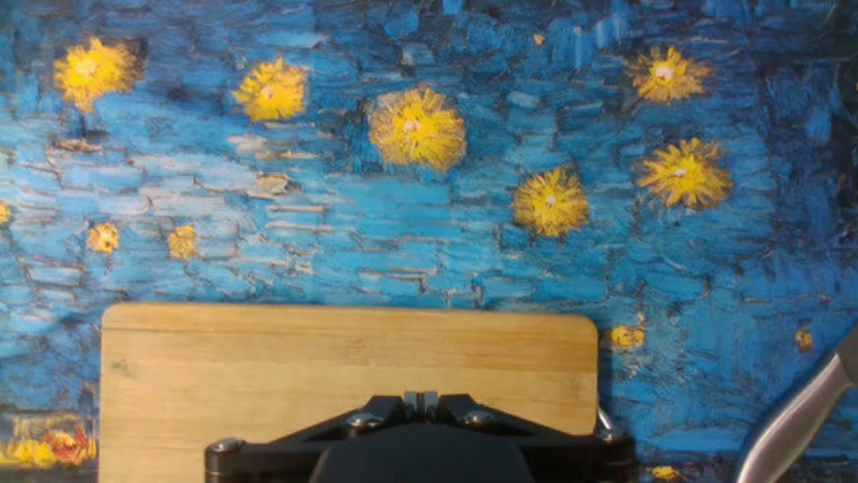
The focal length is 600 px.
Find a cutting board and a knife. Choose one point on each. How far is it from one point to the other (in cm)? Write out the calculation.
Cutting board: pixel (246, 370), depth ≈ 41.0 cm
Knife: pixel (779, 443), depth ≈ 41.0 cm
Offset across the image ≈ 36.3 cm
Depth offset = 41.0 − 41.0 = 0.0 cm
Distance = √(offset across the image² + depth offset²) = √(36.3² + 0.0²) = 36.3 cm
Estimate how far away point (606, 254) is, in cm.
42.5
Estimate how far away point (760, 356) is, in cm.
42.5
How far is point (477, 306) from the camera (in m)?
0.426
